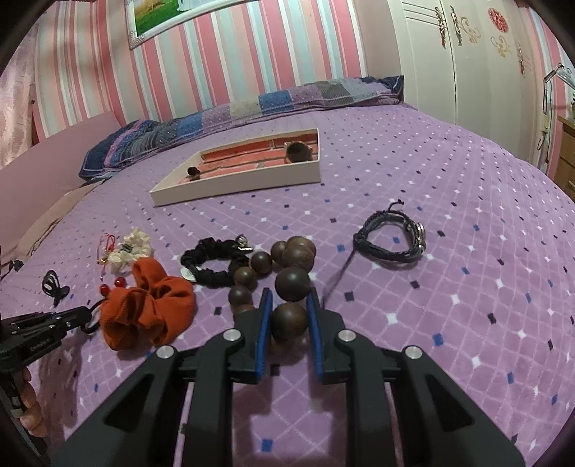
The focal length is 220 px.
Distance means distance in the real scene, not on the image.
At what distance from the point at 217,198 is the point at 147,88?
6.339 ft

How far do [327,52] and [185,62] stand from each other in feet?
3.744

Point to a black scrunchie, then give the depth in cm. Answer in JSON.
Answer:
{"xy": [212, 258], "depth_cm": 22.3}

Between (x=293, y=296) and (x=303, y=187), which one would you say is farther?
(x=303, y=187)

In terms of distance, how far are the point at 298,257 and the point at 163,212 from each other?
335mm

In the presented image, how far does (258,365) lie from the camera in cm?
6.3

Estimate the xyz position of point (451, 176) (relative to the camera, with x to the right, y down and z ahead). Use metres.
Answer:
(0.257, -0.093, 0.270)

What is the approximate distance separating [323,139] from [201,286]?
0.466 meters

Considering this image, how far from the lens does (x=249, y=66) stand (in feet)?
4.361

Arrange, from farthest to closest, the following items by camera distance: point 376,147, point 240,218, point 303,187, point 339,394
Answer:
point 376,147
point 303,187
point 240,218
point 339,394

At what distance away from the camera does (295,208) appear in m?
0.277

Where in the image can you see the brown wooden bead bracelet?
(293, 282)

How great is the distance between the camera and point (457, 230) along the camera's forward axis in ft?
0.591

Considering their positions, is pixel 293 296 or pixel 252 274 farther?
pixel 252 274

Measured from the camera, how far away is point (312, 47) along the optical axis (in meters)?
1.229

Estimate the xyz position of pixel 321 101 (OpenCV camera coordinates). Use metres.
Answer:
(0.173, -0.701, 0.992)

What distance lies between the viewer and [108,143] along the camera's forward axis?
1.173m

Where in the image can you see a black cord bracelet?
(392, 240)

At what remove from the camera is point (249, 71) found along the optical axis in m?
1.357

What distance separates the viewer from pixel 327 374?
6.0cm
